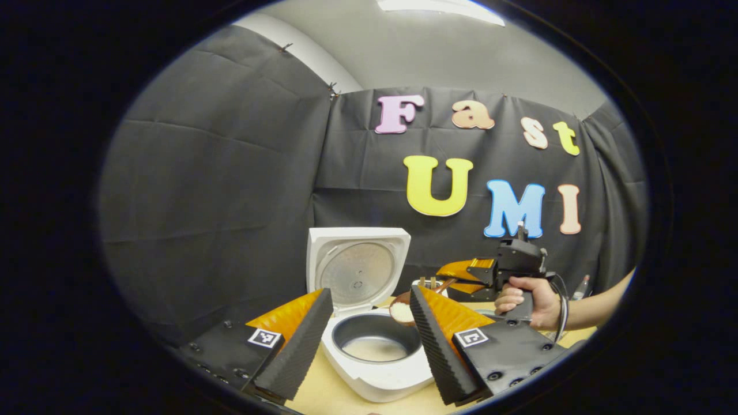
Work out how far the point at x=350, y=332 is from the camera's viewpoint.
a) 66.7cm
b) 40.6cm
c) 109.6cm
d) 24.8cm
b
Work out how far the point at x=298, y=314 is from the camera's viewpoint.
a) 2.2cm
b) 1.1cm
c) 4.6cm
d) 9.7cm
d
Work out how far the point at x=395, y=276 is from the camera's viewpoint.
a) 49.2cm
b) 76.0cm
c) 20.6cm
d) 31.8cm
a
